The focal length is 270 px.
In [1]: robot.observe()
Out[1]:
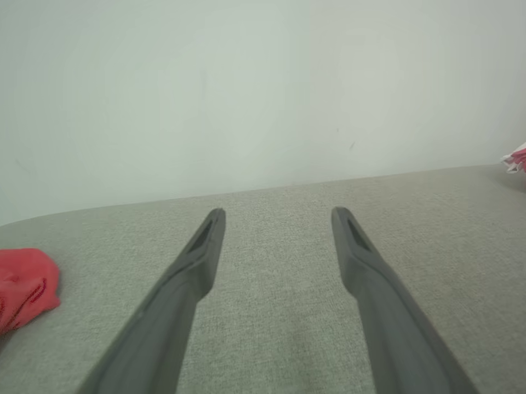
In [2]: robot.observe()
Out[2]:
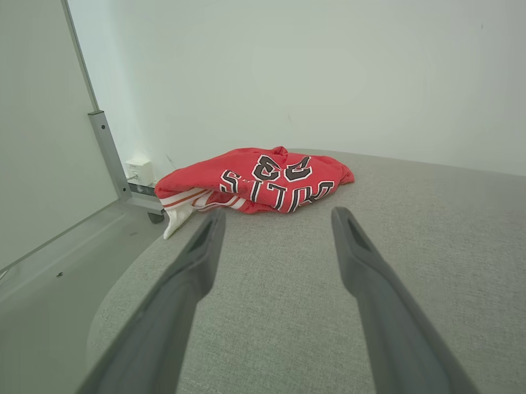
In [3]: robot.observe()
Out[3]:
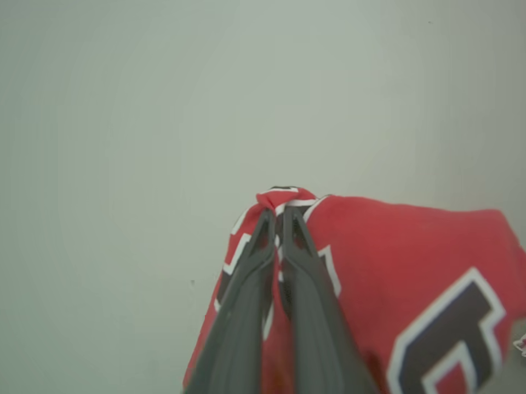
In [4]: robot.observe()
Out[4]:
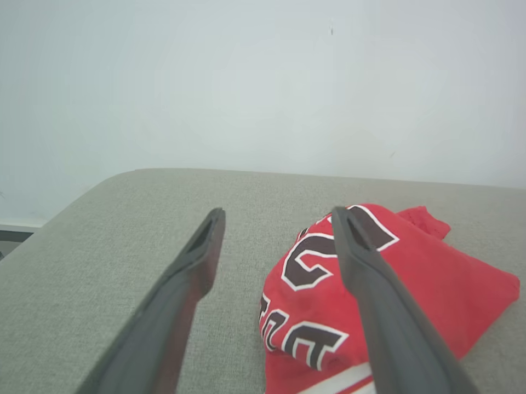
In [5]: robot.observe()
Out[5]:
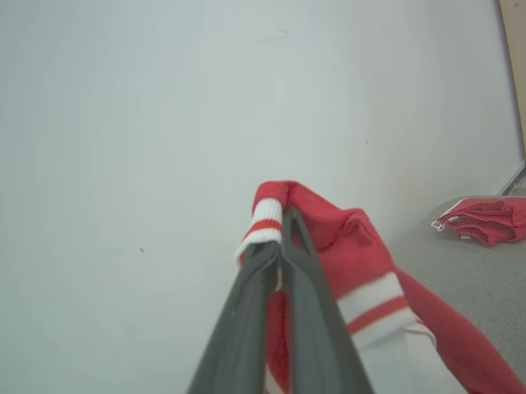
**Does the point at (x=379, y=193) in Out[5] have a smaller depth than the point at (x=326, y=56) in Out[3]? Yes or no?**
no

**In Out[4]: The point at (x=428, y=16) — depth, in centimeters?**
roughly 50.4 centimetres

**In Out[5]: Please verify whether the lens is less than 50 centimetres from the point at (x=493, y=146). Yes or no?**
no

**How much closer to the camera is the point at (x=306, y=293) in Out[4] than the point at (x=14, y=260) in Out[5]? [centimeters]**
24.5 centimetres

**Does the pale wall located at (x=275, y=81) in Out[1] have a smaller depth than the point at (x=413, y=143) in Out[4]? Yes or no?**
yes

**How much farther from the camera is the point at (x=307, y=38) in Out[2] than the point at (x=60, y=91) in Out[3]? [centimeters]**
28.1 centimetres

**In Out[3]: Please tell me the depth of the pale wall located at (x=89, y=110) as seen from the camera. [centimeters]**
roughly 36.4 centimetres

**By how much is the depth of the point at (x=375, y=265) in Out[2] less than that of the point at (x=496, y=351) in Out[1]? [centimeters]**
6.0 centimetres

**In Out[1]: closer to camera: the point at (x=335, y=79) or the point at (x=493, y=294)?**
the point at (x=493, y=294)

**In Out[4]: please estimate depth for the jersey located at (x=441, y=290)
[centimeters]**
roughly 17.7 centimetres

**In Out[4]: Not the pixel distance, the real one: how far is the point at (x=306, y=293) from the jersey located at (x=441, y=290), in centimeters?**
roughly 10.4 centimetres

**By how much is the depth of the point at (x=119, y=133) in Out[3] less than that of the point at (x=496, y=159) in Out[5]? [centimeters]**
61.3 centimetres

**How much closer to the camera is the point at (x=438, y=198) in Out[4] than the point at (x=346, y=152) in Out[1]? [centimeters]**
11.6 centimetres

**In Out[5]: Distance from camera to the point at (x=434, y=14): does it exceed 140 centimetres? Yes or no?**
no

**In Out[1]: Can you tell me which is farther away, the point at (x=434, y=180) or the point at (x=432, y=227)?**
the point at (x=434, y=180)

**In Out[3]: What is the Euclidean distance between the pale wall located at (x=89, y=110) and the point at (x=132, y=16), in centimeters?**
roughly 14.4 centimetres

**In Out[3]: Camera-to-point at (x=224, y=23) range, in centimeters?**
roughly 41.6 centimetres

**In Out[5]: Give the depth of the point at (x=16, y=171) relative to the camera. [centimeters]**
roughly 40.4 centimetres

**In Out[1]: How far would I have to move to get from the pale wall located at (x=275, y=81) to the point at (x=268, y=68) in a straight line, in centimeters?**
roughly 2.3 centimetres

